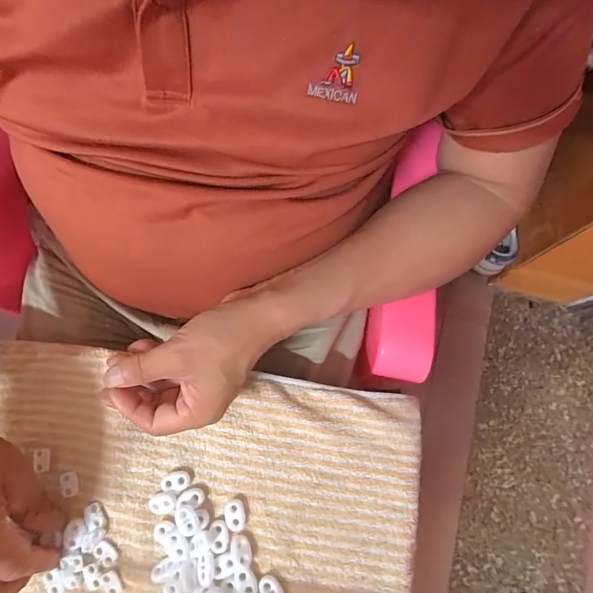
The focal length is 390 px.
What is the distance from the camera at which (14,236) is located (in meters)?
0.423

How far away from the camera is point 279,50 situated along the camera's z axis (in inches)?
8.12

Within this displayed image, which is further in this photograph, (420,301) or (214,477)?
(420,301)

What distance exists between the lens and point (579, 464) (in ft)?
2.527

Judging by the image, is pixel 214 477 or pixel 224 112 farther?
pixel 214 477

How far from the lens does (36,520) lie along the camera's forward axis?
0.928ft

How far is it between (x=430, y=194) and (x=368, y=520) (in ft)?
0.862

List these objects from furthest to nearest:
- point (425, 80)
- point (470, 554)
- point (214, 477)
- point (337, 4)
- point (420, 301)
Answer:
1. point (470, 554)
2. point (420, 301)
3. point (214, 477)
4. point (425, 80)
5. point (337, 4)

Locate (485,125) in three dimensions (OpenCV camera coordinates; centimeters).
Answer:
(13.1, -11.8, 26.8)

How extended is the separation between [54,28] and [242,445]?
0.969 feet

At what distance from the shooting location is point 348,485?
0.311 meters

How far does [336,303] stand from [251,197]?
9.7 cm

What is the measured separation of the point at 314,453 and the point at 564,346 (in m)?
0.749

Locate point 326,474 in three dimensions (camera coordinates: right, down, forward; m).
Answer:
(0.024, 0.144, 0.312)

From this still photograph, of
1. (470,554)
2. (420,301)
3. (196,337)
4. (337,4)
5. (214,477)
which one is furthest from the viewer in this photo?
(470,554)

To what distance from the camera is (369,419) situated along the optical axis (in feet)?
1.042

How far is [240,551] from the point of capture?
0.294 m

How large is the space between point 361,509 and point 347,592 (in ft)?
0.194

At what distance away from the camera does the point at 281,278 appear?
0.298 meters

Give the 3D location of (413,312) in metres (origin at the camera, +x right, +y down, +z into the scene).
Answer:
(0.104, 0.014, 0.343)

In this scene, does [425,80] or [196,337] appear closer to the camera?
[425,80]

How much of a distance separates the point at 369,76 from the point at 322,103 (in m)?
0.029

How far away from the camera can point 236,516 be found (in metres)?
0.301
